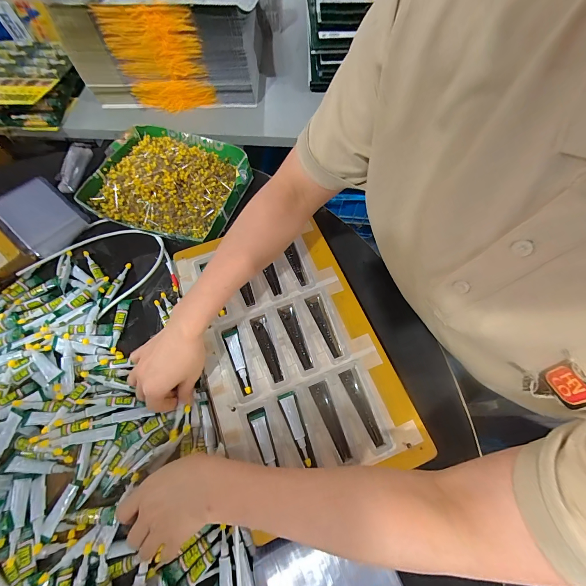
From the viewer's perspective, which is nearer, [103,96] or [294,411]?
[294,411]

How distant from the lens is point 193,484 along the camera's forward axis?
27.2 cm

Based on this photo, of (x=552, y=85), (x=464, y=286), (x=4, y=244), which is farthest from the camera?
(x=4, y=244)

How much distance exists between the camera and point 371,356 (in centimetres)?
37.7

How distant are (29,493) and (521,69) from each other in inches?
22.99

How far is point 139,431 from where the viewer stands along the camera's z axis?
356 millimetres

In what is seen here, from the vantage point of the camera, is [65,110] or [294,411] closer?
[294,411]

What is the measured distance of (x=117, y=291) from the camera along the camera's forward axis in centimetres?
45.3

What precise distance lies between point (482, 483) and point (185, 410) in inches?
12.34

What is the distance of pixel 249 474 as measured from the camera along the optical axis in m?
0.262

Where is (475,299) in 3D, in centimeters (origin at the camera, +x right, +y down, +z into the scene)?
(14.0, 0.5, 22.0)

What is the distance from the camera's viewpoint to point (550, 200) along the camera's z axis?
0.159 metres

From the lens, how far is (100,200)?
523 millimetres

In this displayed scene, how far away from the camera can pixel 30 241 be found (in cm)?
46.8

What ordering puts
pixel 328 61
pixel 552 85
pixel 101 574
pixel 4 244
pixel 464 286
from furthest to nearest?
pixel 328 61 > pixel 4 244 > pixel 101 574 > pixel 464 286 > pixel 552 85

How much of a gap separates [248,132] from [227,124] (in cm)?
5.1

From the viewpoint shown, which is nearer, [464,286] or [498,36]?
[498,36]

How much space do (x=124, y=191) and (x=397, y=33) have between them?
0.480 meters

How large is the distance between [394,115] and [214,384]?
34.0cm

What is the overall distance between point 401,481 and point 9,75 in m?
1.025

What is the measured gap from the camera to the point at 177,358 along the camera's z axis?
31.2 centimetres

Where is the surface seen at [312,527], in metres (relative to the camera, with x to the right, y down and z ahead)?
(0.015, 0.182, 0.225)

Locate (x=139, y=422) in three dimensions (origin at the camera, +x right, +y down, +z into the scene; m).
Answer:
(-0.199, 0.168, 0.374)
